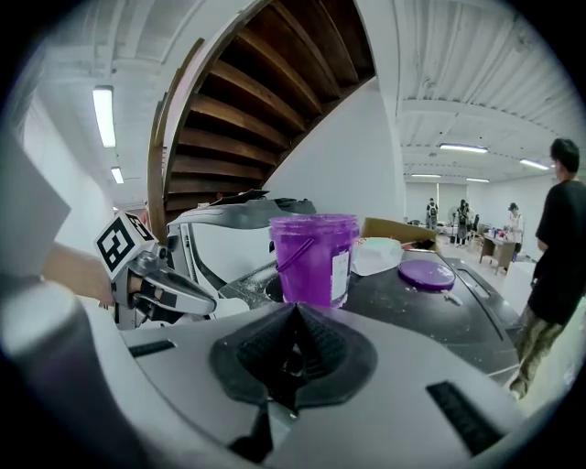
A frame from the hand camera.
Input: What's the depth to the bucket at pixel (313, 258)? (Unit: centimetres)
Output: 19.9
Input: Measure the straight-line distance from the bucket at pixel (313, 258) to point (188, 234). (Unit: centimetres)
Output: 63.8
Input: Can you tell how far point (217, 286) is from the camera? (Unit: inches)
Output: 21.5
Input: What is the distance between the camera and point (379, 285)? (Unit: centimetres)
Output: 29.1
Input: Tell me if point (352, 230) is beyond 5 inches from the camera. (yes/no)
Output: yes
